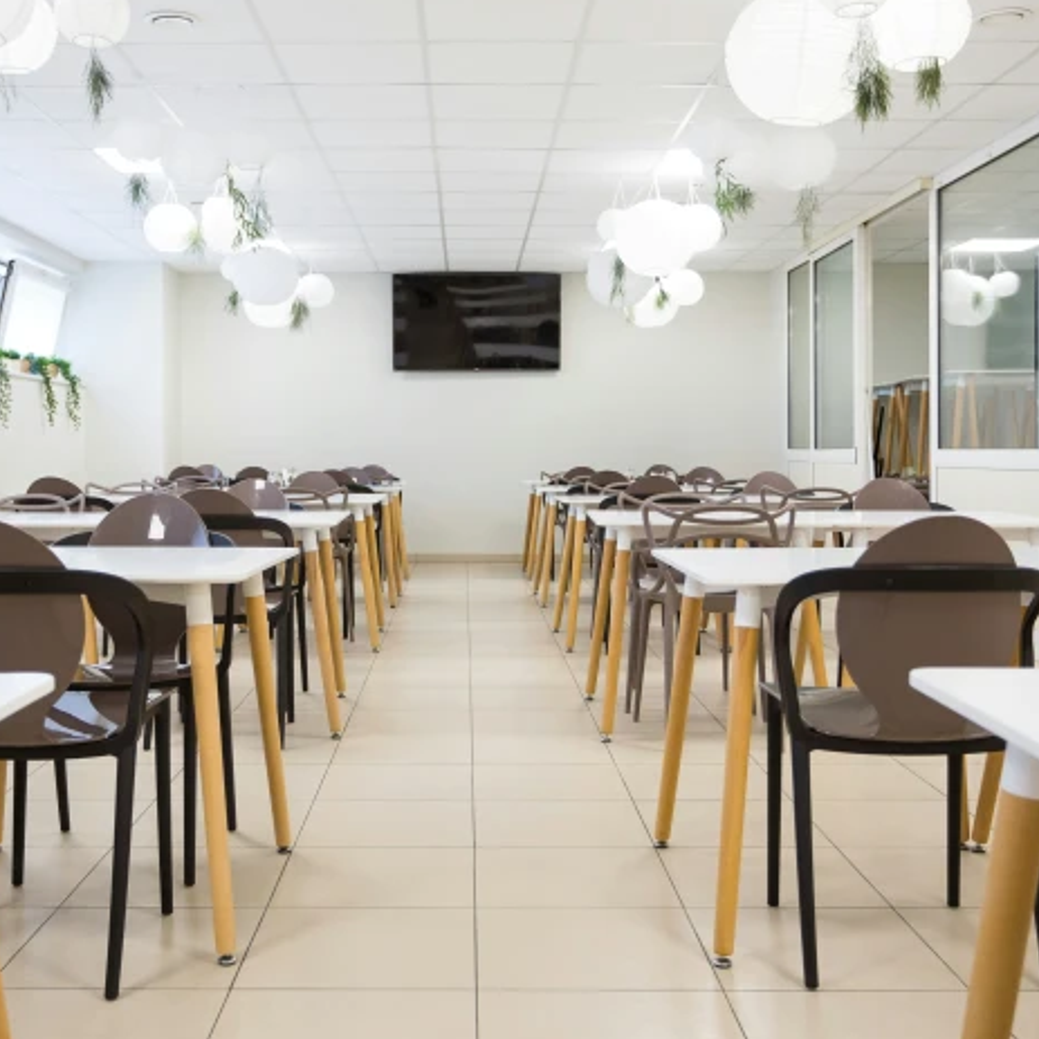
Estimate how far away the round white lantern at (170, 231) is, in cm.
526.2
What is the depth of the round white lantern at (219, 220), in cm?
542.6
